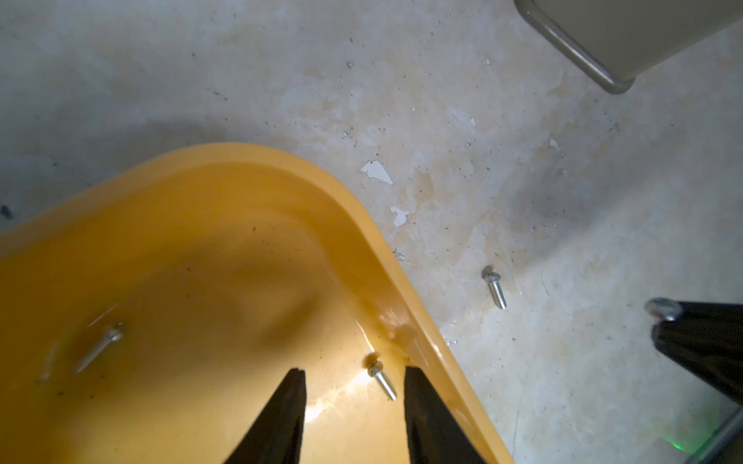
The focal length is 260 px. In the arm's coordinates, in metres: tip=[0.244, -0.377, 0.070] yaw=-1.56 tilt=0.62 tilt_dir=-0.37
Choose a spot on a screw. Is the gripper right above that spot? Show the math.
Screw: pixel (491, 276)
Going straight down, the gripper lands at: (341, 336)
Error right in the picture ≈ 0.096 m
Error up in the picture ≈ 0.030 m
Picture right, in the arm's axes = (cos(yaw), sin(yaw)) = (cos(-1.56), sin(-1.56)) = (0.011, -1.000)
Picture up, in the arm's axes = (-sin(yaw), cos(yaw)) = (1.000, 0.011)
Move = error right · picture right + error up · picture up = 0.096 · (0.011, -1.000) + 0.030 · (1.000, 0.011) = (0.031, -0.096) m
Goal = tip + move = (0.244, -0.377) + (0.031, -0.096) = (0.275, -0.473) m
Distance to move = √(0.031² + (-0.096)²) = 0.101 m
Lined up (within 0.02 m)? 0.101 ≥ 0.02, so no
